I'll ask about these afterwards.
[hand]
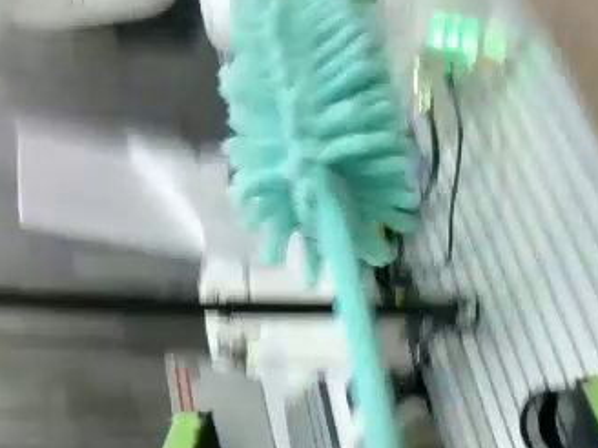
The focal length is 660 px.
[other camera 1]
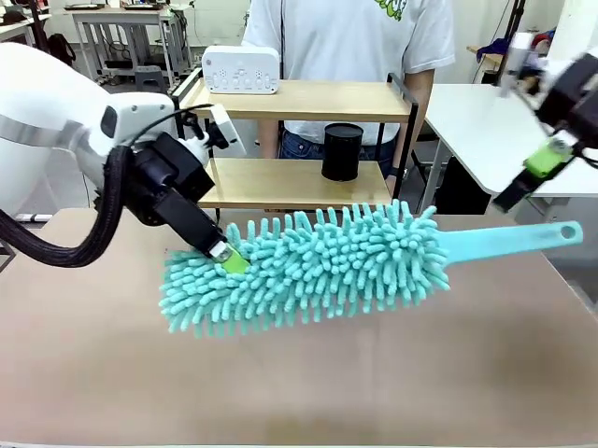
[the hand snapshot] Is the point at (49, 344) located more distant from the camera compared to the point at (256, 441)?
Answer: yes
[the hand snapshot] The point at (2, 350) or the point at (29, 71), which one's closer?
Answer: the point at (2, 350)
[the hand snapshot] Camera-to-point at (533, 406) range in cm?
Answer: roughly 62 centimeters
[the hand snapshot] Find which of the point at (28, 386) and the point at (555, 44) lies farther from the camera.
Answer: the point at (28, 386)
